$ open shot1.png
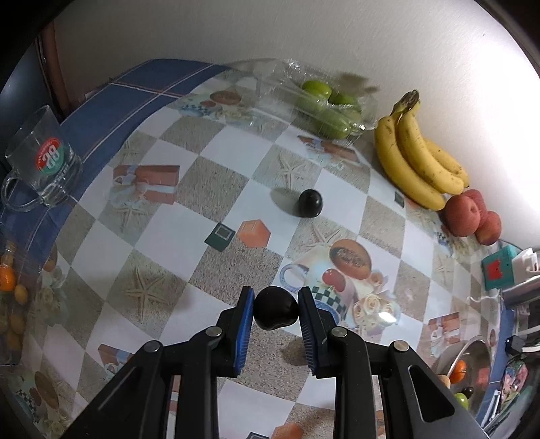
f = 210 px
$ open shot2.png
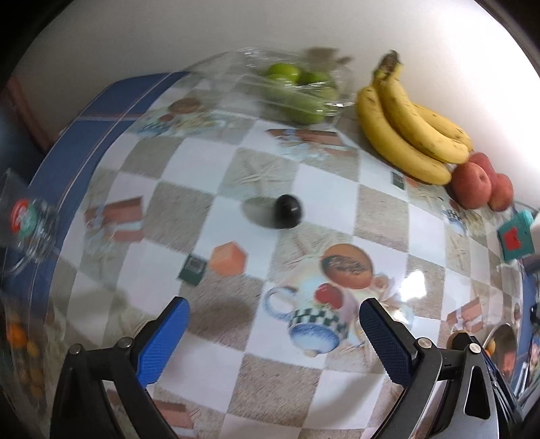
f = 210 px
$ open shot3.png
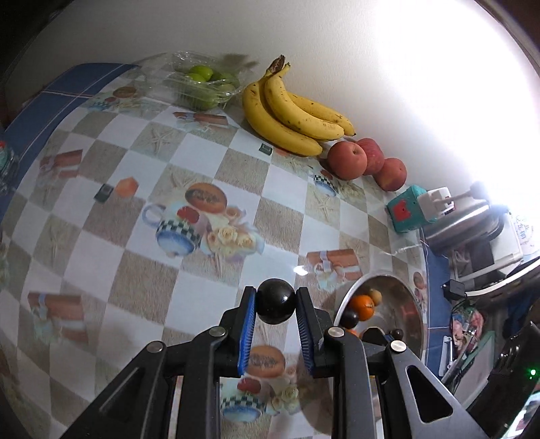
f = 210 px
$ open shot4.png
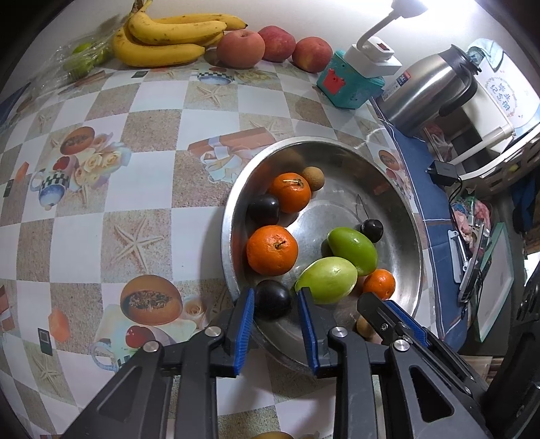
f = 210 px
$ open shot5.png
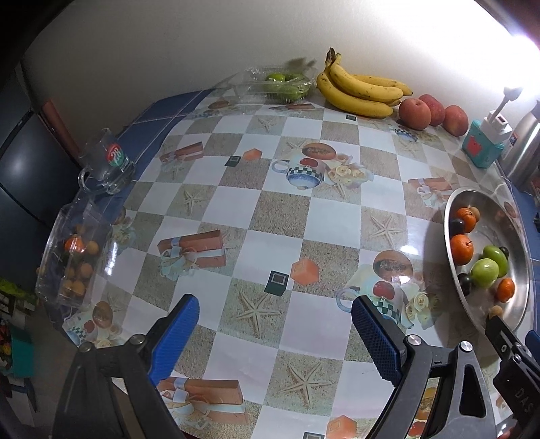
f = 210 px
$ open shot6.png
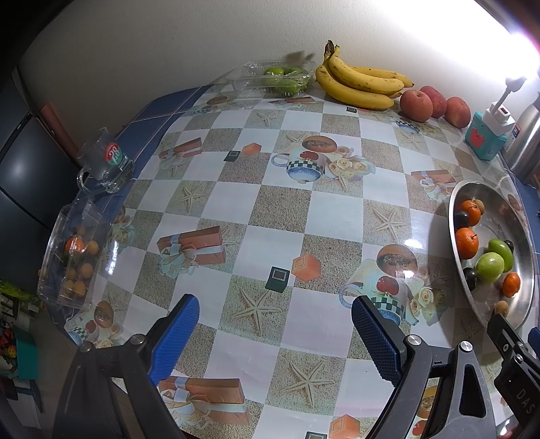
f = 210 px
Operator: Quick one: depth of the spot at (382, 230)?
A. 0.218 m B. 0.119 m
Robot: A.
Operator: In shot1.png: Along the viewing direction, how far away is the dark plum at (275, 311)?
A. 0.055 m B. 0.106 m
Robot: B.
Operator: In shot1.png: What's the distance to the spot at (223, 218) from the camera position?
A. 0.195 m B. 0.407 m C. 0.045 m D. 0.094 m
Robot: A.
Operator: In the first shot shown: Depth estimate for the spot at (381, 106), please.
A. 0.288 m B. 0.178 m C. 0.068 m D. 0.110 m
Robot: A.
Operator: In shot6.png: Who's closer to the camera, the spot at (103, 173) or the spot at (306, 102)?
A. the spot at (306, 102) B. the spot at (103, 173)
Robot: B.
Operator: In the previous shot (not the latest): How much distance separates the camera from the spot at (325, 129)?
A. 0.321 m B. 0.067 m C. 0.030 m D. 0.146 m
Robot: A.
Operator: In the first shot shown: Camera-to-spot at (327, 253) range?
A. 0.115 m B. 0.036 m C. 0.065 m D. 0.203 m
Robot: D.
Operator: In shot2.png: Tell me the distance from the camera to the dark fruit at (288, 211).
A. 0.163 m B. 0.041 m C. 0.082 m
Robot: A.
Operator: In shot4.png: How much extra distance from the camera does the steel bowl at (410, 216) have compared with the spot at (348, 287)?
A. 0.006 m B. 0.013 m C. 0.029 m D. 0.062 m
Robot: D.
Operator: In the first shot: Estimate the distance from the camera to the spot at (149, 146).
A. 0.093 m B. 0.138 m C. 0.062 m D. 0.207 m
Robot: D.
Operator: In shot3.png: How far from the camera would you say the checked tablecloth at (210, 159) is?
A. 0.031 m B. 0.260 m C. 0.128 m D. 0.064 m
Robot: B.
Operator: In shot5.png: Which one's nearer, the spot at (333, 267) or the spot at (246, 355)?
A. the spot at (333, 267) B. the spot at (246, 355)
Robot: B.
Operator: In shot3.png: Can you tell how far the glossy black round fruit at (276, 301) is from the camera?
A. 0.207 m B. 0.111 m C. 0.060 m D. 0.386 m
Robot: B.
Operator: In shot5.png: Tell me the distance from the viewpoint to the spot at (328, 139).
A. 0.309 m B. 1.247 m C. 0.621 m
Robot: A.
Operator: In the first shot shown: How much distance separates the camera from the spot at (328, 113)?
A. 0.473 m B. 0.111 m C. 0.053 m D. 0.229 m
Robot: D.
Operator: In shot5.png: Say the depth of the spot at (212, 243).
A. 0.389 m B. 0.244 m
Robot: B.
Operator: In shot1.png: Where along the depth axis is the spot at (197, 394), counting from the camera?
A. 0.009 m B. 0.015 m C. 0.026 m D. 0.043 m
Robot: D.
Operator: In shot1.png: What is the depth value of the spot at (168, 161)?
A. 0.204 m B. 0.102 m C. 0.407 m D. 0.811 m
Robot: A.
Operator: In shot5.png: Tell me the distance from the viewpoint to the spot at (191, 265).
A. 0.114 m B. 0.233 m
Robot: B.
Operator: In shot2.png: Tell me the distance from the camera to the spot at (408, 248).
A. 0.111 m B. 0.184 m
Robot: B.
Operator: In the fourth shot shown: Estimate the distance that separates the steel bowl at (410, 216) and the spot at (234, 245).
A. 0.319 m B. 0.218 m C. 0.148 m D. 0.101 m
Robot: B.
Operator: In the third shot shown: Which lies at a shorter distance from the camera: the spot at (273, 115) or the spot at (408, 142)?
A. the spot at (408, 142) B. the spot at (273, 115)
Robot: B.
